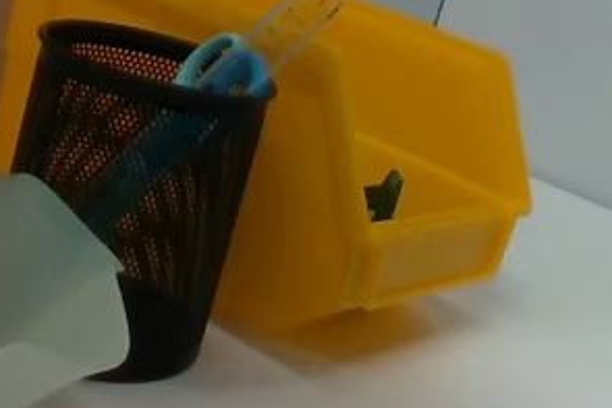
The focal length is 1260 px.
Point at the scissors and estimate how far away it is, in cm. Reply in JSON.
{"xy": [220, 69], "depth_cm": 43.5}
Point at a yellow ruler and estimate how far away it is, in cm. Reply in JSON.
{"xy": [295, 17], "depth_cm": 43.7}
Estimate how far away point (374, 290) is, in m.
0.476
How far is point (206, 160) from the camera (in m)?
0.415
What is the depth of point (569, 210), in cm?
86.7
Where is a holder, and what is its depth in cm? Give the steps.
Location: (144, 195)
Endpoints: (37, 178), (234, 219)
Size in pixels = sqrt((234 - 37)^2 + (219 - 178)^2) = 201 px
Real size: about 6.7 cm
Distance from the camera = focal length * real size / size in pixels = 1260 * 6.7 / 201 = 42.0 cm
